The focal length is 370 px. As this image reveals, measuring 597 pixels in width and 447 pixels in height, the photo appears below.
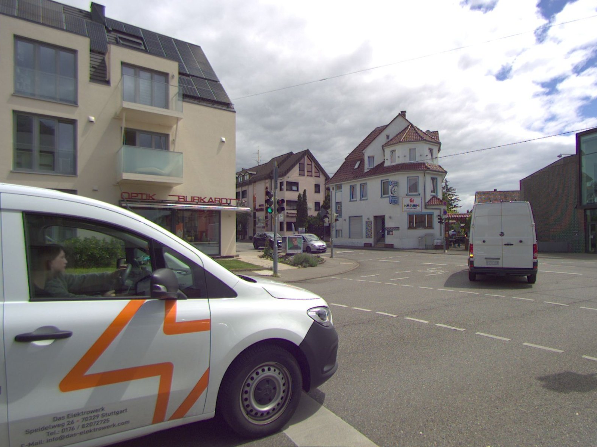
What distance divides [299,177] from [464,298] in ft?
168

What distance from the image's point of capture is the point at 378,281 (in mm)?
11715

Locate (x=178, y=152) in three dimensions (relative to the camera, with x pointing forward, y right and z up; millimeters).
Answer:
(16230, -5191, 2953)

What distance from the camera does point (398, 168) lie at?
35417 millimetres

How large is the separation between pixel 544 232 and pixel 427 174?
12740 millimetres

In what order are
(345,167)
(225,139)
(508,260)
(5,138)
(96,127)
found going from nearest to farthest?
(508,260) → (5,138) → (96,127) → (225,139) → (345,167)

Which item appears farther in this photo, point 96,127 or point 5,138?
point 96,127

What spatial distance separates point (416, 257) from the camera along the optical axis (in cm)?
2067

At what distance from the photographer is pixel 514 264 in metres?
10.6

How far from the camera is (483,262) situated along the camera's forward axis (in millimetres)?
10983

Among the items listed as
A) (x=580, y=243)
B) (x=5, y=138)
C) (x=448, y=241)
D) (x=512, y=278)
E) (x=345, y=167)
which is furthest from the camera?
(x=345, y=167)

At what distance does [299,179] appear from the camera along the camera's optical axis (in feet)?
192

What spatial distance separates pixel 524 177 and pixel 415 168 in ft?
50.6

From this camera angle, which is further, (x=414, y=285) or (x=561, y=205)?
(x=561, y=205)

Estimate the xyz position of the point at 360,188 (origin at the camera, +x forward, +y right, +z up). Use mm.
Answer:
(40445, 6937, 3762)

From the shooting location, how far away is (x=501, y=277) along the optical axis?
480 inches

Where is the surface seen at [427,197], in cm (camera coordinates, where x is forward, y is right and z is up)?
(3508, 1247, 241)

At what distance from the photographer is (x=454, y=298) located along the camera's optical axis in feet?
27.4

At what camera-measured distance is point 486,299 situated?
8186 mm

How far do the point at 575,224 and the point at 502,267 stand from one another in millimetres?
26038

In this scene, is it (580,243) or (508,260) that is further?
(580,243)

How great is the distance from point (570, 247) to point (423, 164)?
14.3 meters

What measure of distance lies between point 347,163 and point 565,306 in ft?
120
